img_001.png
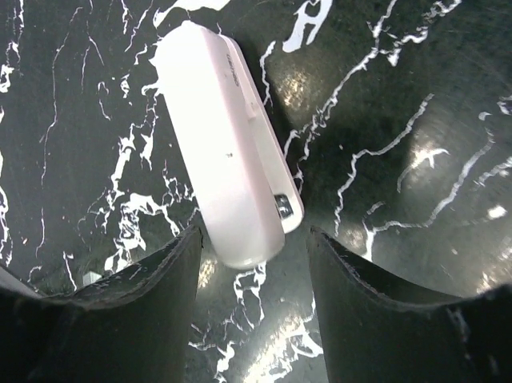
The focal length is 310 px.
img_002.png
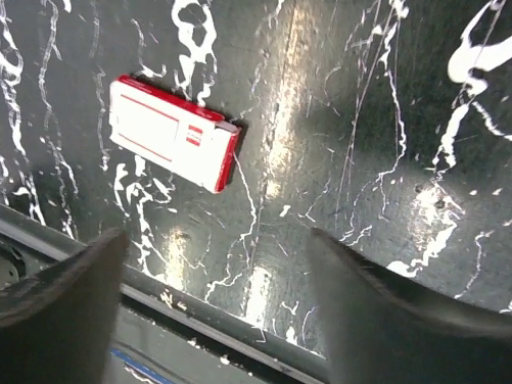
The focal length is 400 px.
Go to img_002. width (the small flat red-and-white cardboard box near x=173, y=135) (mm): 43
